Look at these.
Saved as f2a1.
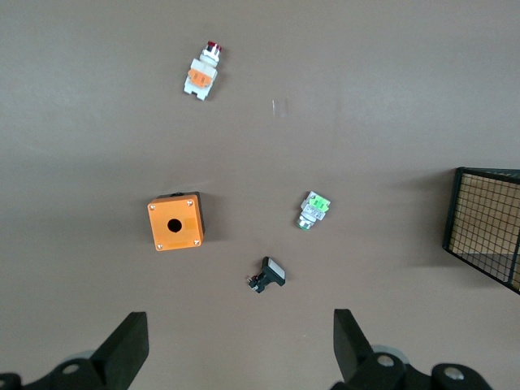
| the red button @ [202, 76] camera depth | 48 centimetres |
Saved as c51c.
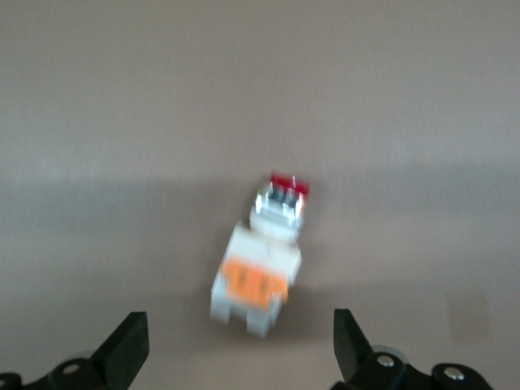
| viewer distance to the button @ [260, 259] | 17 centimetres |
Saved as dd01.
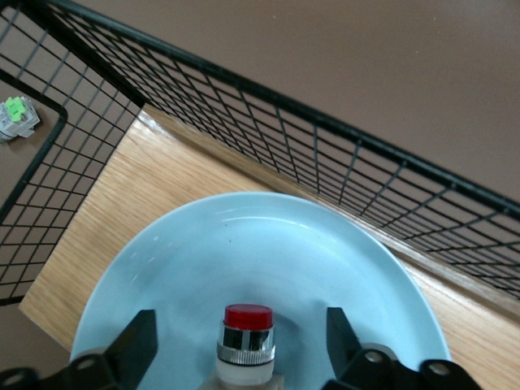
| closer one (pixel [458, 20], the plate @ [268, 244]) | the plate @ [268, 244] |
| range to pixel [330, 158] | 11 centimetres |
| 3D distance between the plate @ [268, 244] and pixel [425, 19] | 33 centimetres |
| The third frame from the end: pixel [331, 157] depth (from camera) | 54 centimetres |
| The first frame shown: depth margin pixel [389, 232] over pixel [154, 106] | 8 centimetres |
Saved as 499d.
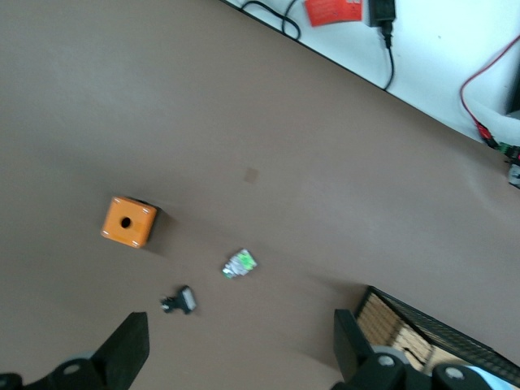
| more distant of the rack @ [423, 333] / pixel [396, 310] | pixel [396, 310] |
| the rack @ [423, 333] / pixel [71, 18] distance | 84 centimetres |
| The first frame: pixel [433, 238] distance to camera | 59 centimetres |
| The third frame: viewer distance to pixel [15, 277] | 39 centimetres |
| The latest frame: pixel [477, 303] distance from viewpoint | 66 centimetres |
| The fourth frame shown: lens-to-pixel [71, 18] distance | 63 centimetres |
